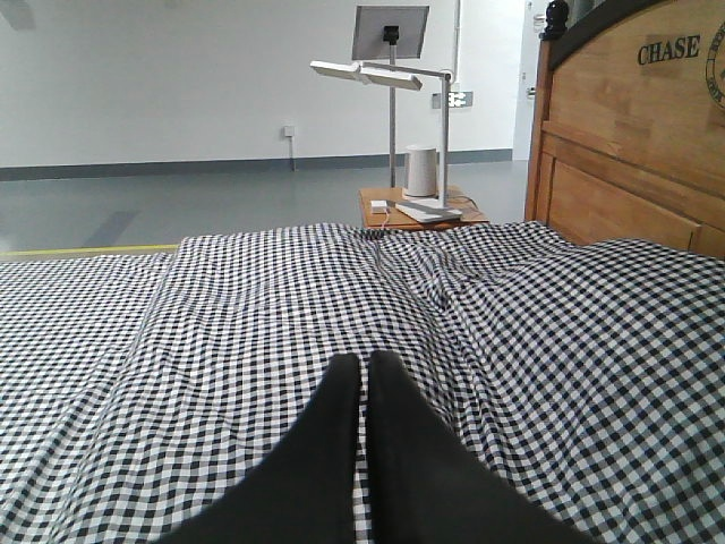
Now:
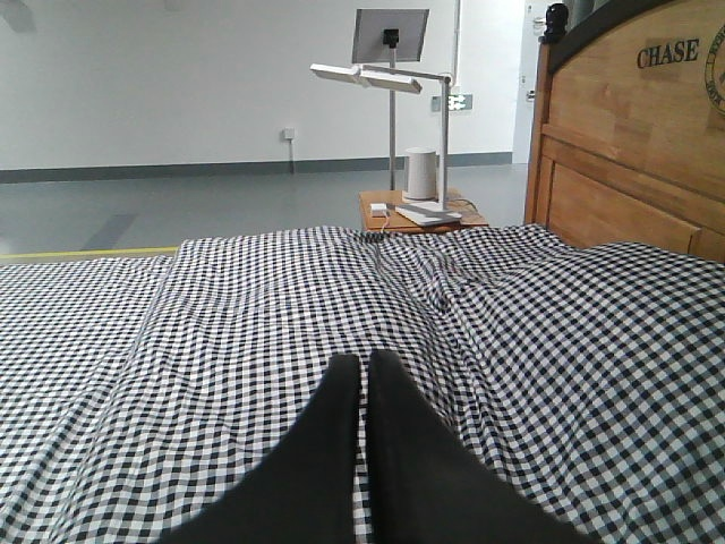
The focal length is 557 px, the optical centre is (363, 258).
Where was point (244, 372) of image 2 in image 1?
[244, 369]
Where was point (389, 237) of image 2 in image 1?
[389, 234]
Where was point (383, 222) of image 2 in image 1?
[383, 219]
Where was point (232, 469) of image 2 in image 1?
[233, 466]
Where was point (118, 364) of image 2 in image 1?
[118, 361]
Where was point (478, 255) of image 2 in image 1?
[478, 252]
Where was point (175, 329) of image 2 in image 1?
[175, 326]
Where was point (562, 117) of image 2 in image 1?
[562, 114]
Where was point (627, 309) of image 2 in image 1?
[627, 306]
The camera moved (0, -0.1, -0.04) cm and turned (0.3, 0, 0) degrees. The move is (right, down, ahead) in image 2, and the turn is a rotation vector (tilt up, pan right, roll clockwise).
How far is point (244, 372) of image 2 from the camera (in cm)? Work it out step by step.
Same point in image 1: (244, 369)
Lens distortion: small
Corrected for the turn = (244, 369) rotated by (-0.3, 0, 0) degrees = (244, 372)
Parallax in x = 244 − 244 = 0 px, too small to triangulate
Estimated depth ≈ 85.3 cm
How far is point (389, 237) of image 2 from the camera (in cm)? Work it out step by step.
Same point in image 1: (389, 234)
Lens distortion: small
Corrected for the turn = (389, 234) rotated by (-0.3, 0, 0) degrees = (389, 237)
Parallax in x = 389 − 389 = 0 px, too small to triangulate
Estimated depth ≈ 159.7 cm
